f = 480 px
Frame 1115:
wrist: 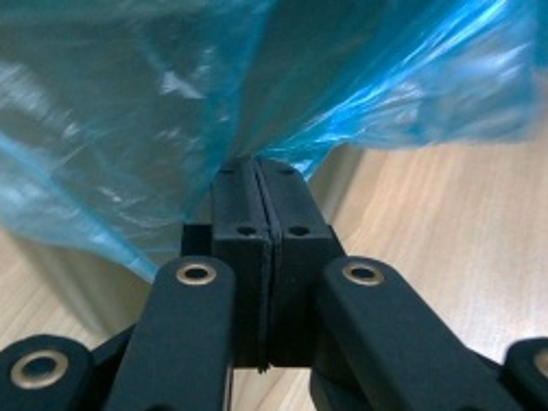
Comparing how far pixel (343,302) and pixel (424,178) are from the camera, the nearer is pixel (343,302).
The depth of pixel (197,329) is 6.1 cm.
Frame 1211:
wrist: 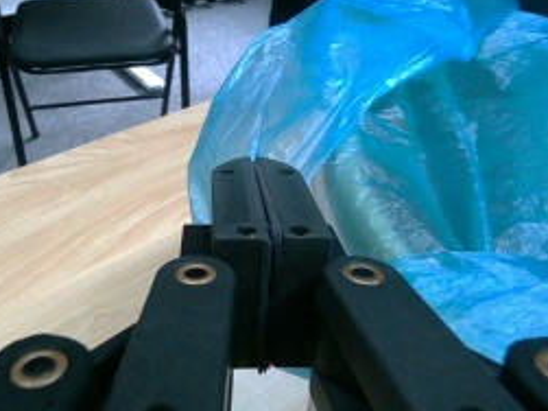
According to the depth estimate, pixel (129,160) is 44.1 cm from the camera.
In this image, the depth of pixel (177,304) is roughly 6.5 cm.
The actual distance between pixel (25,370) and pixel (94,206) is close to 35.6 cm.
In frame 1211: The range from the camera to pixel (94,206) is 38.7 cm.
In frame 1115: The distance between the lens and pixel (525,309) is 26.4 cm.
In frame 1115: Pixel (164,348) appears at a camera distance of 5.7 cm.
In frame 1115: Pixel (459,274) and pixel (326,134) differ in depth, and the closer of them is pixel (326,134).
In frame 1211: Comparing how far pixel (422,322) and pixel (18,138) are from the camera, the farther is pixel (18,138).
